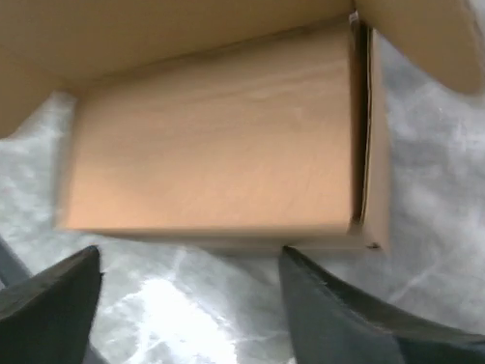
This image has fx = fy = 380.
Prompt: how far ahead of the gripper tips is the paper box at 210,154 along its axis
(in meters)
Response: around 0.012 m

